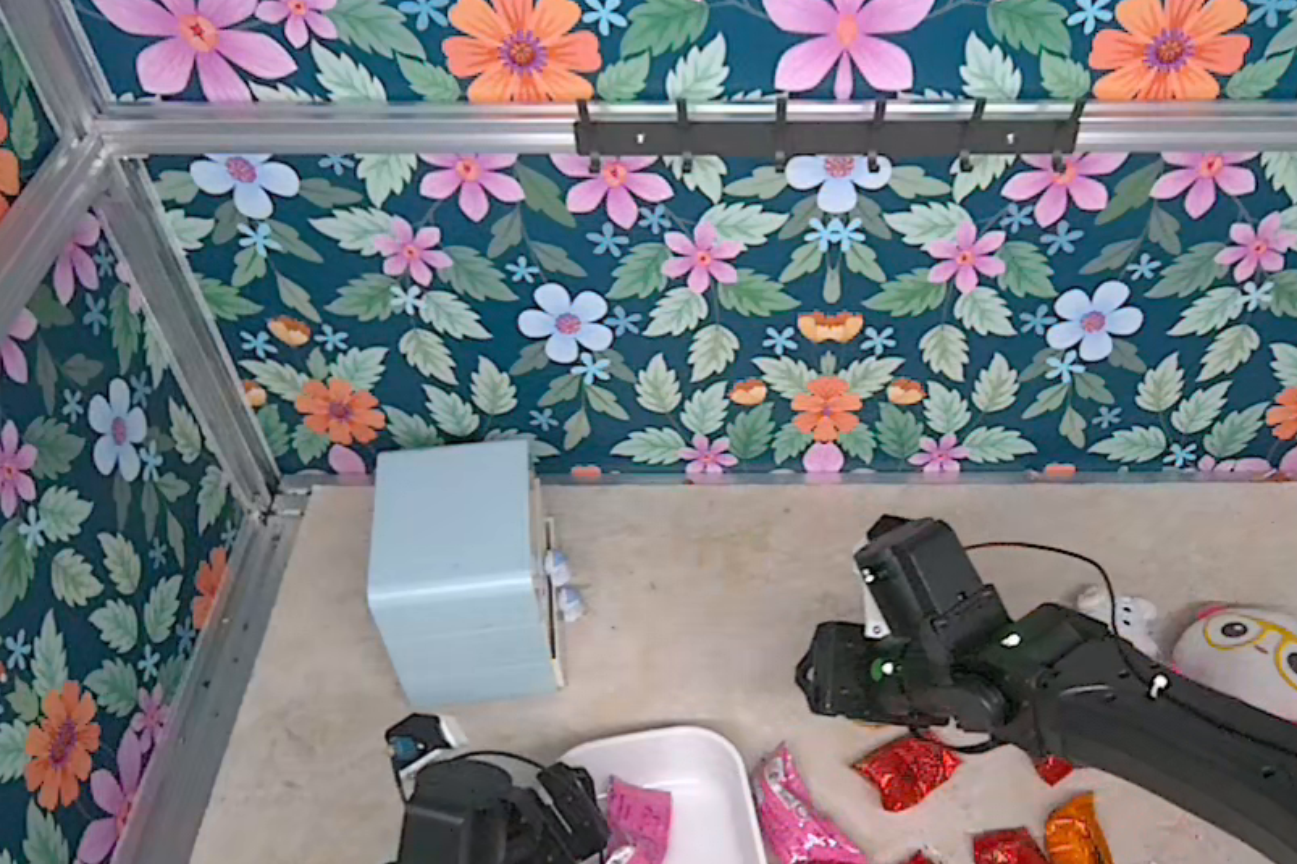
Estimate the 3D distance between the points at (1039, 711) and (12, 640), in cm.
76.5
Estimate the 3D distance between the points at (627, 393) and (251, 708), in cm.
45.8
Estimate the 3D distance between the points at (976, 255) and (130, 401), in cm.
76.7
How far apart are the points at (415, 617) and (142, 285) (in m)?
0.403
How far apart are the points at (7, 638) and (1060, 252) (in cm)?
92.2
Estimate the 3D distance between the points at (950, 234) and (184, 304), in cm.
69.5
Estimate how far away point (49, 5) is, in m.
0.872
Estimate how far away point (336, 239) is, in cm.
104.7
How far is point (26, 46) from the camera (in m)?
0.880
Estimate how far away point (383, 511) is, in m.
0.986
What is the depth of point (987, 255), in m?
1.070
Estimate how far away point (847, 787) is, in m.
1.001
